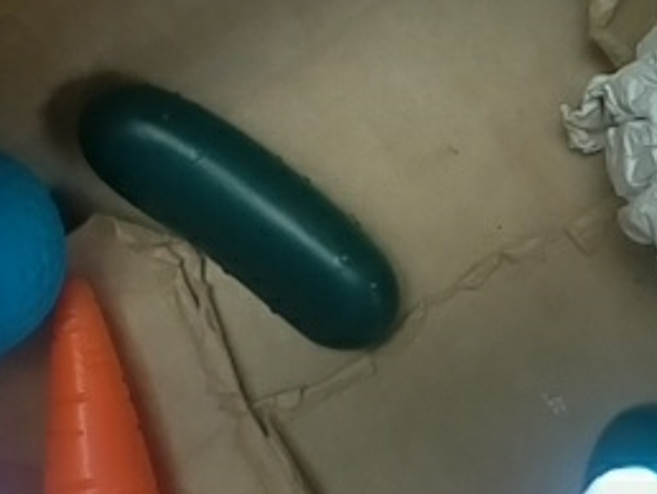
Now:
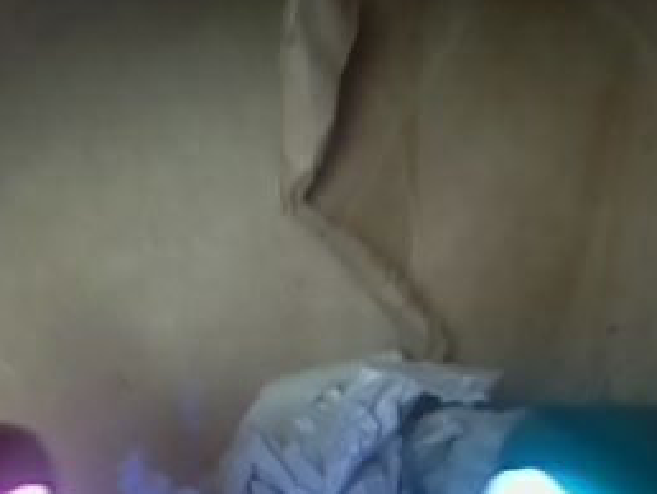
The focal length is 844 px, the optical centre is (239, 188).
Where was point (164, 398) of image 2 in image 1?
[480, 161]
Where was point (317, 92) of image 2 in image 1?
out of view
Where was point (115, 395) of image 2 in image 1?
[447, 158]
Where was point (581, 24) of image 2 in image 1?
out of view
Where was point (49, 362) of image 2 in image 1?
[402, 136]
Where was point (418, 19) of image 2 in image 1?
out of view
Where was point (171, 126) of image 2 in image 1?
out of view
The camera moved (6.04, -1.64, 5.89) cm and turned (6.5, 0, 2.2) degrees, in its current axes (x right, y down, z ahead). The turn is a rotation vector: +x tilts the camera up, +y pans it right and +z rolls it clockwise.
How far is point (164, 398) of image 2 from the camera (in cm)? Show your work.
In image 1: (480, 161)
Lens distortion: small
Without the rotation = (480, 161) rotated by (-6.5, 0, -2.2) degrees = (481, 248)
Parallax in x = 481 − 164 = 317 px
Pixels from centre = 481 − 239 = 242 px
Depth = (focal length × move right − pixels from centre × move ahead) ÷ parallax = (844 × 6.04 − 242 × 5.89) ÷ 317 = (5097.76 − 1425.38) ÷ 317 = 3672.38 ÷ 317 = 11.6 cm
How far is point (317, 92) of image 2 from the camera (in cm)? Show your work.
In image 1: out of view, so can't triangulate
Depth by eye ≈ 9.9 cm
